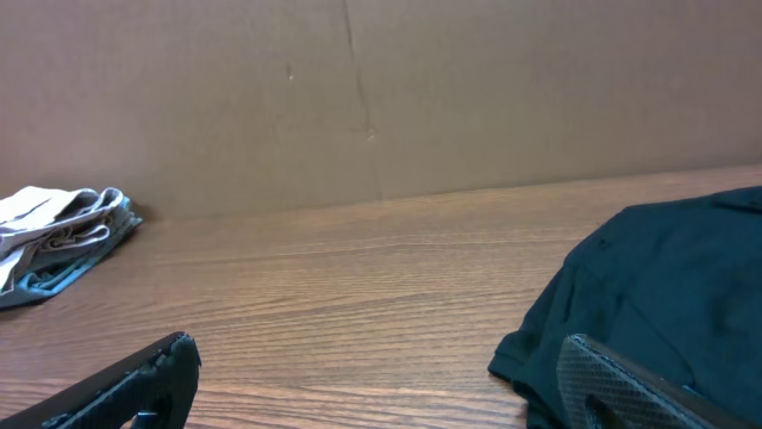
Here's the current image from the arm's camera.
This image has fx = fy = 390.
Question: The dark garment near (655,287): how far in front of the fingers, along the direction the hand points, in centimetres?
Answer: 19.2 cm or so.

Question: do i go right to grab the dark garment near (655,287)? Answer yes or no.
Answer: Yes

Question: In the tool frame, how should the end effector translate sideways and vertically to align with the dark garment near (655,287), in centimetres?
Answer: It's 22.8 cm right and 11.6 cm down in the gripper's frame.

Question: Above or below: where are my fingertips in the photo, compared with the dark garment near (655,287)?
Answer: In the photo, the fingertips are below the dark garment near (655,287).

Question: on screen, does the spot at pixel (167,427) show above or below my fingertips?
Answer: The spot at pixel (167,427) appears below the fingertips in the 2D image.

